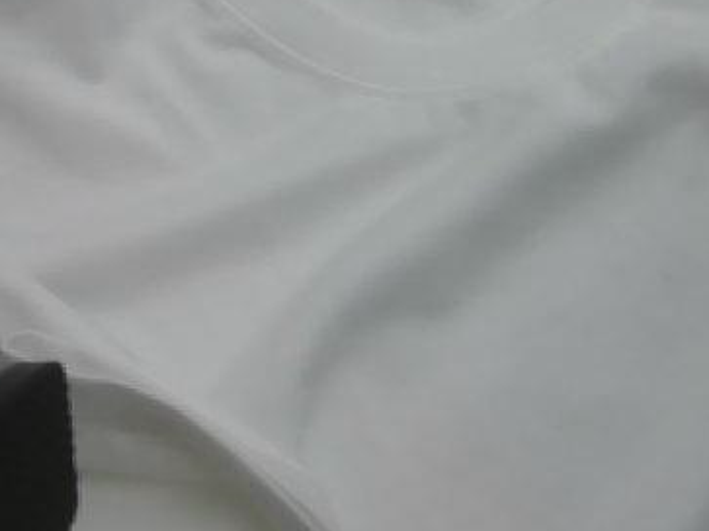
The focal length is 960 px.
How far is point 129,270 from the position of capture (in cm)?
28.1

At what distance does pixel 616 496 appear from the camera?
28.7 centimetres

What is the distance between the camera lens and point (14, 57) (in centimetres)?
29.0

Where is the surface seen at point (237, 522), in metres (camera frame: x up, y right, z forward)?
(-0.068, -0.031, 0.270)

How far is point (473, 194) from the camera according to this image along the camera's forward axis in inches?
11.93

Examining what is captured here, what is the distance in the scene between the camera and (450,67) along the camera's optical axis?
313mm

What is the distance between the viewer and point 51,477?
0.383ft

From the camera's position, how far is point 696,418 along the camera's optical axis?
297mm

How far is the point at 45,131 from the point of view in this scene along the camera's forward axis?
28.7cm

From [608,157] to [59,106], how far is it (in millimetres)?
173

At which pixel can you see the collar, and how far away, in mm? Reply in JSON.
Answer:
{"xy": [426, 47], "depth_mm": 313}

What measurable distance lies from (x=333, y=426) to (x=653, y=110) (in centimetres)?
15.0

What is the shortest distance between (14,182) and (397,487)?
0.14m

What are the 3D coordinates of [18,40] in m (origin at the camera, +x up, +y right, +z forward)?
(0.068, -0.101, 0.291)

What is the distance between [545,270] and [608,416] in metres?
0.05
